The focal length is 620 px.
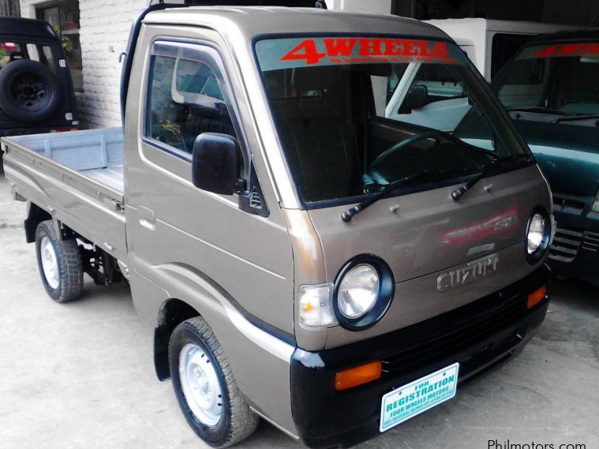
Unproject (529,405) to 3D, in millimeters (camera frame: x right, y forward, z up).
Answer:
(1189, 3196, -937)

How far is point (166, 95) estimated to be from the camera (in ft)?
9.50

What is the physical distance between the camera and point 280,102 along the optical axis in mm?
2465

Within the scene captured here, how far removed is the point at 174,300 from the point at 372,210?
45.4 inches

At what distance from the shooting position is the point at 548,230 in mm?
2939

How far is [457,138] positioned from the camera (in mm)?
3042

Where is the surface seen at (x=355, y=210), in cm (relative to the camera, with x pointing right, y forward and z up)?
(20, 222, 5)

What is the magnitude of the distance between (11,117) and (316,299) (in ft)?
23.6

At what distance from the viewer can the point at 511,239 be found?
2.71 meters

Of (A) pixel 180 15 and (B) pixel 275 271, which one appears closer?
(B) pixel 275 271

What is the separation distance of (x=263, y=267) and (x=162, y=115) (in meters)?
1.06

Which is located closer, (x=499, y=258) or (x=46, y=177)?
(x=499, y=258)

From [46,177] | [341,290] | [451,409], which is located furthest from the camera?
[46,177]

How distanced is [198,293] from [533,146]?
9.09 ft

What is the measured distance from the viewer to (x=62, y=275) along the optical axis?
170 inches

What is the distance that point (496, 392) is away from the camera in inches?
130

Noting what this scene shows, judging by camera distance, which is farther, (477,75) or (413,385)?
(477,75)

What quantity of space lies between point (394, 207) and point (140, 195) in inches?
53.2

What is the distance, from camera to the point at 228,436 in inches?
107

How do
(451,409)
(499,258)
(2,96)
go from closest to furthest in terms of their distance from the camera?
1. (499,258)
2. (451,409)
3. (2,96)

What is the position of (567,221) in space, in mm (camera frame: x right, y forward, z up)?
(1745, 4025, 21)

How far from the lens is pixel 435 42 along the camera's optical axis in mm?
3036

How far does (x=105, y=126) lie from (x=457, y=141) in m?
7.73
